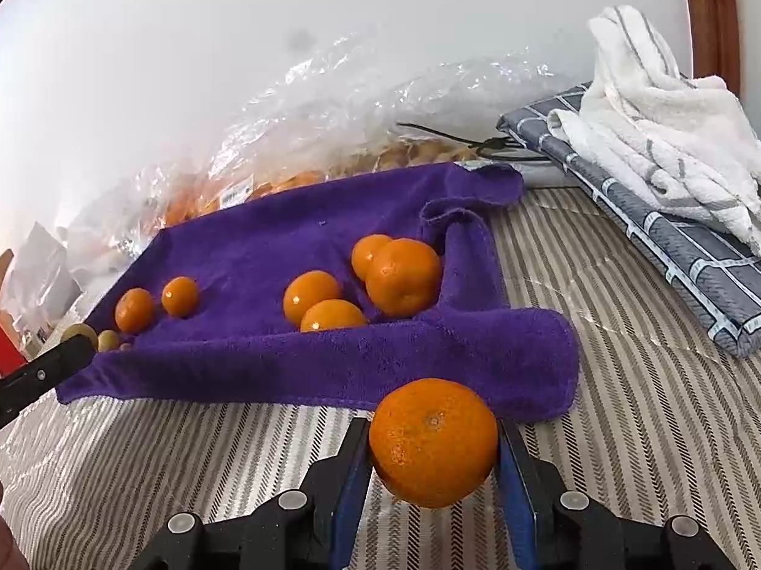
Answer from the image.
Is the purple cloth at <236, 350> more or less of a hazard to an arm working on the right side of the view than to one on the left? Less.
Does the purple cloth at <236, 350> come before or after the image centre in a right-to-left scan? After.
